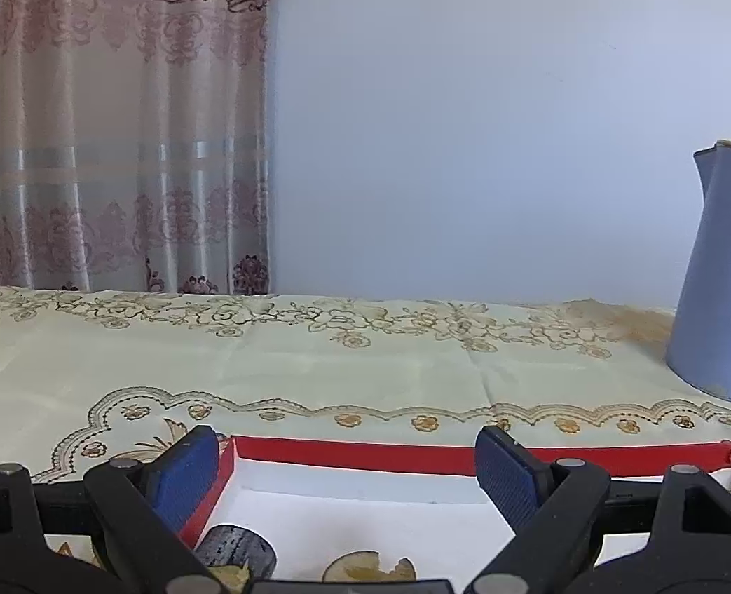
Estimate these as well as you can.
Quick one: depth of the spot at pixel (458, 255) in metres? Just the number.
1.135

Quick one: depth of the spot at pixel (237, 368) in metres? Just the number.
0.413

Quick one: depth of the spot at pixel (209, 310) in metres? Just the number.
0.530

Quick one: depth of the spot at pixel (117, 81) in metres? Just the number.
0.845

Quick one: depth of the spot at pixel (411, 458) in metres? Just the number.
0.264

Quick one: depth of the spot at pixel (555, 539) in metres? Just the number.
0.070

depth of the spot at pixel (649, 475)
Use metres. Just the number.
0.256

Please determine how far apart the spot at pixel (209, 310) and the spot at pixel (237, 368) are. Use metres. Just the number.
0.139

